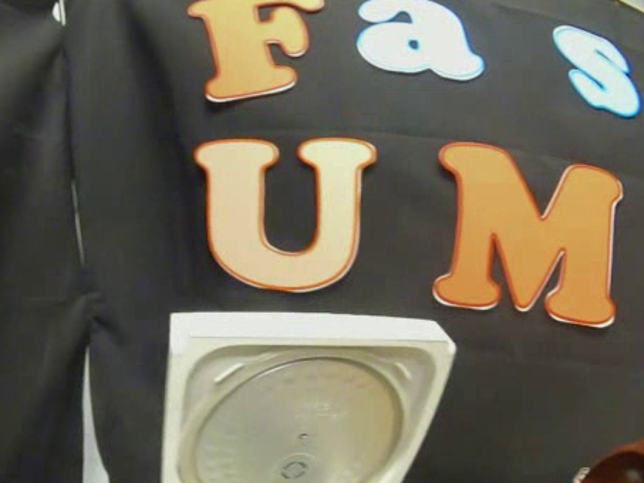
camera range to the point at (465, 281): 762 mm
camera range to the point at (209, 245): 875 mm
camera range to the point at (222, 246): 861 mm
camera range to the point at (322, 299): 814 mm
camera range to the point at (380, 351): 342 mm
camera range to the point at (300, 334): 314 mm
